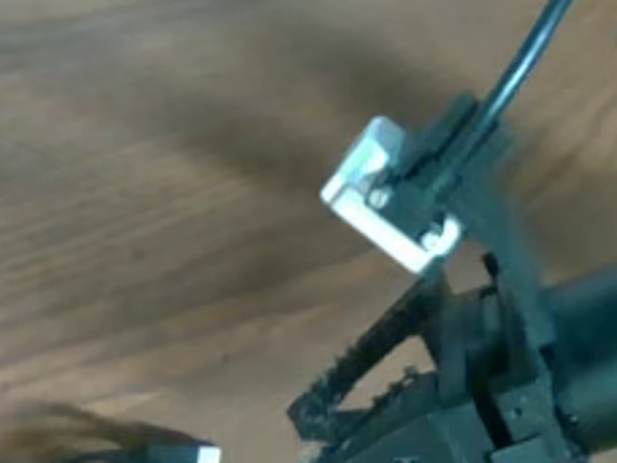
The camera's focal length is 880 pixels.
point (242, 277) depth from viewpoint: 0.483 m.
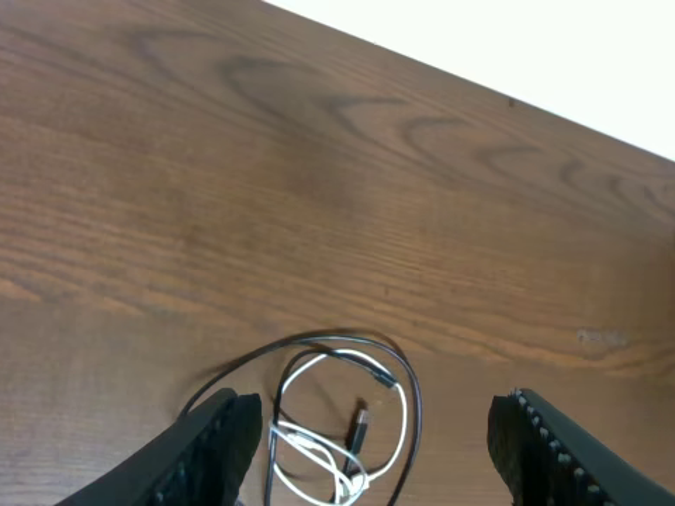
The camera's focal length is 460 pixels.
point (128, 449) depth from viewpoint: 0.363 m.
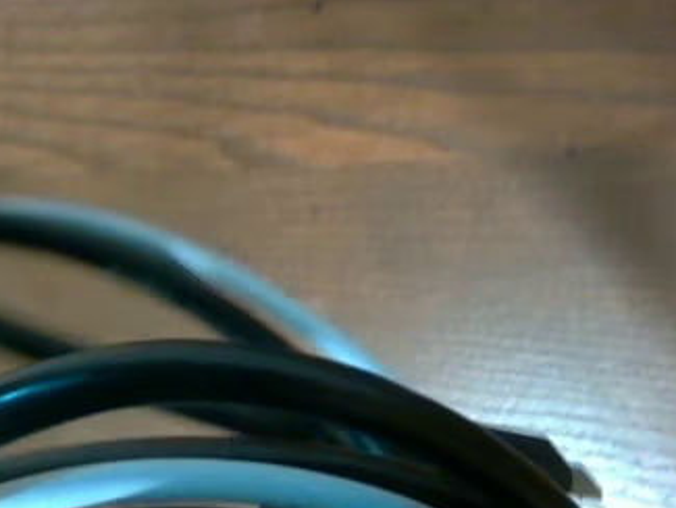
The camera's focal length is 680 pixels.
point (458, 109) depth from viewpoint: 0.231 m.
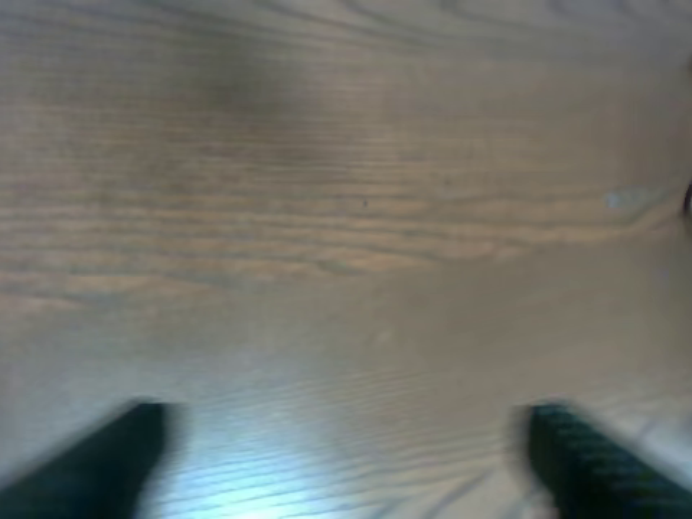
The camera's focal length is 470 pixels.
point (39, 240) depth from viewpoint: 0.309 m.
